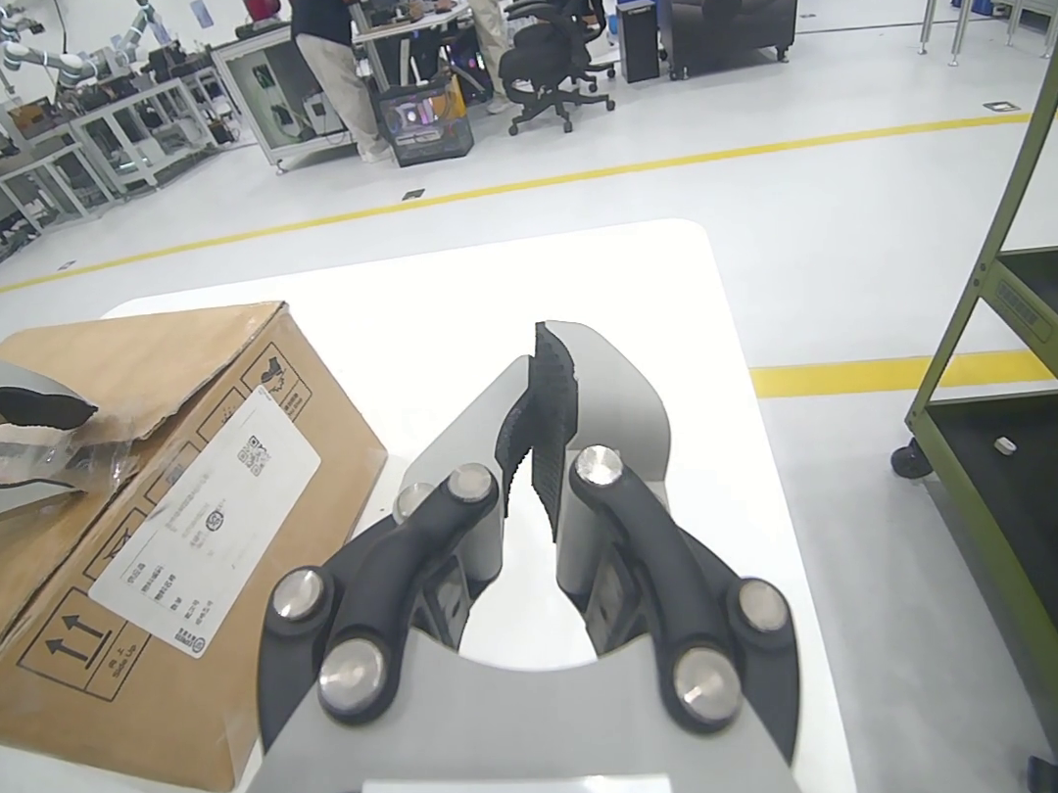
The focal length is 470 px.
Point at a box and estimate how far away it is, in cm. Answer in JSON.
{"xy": [33, 666], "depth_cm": 17.0}
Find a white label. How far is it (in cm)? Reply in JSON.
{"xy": [190, 558], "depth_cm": 23.6}
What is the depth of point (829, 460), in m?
0.955
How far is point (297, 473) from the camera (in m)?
0.305
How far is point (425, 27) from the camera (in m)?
2.607
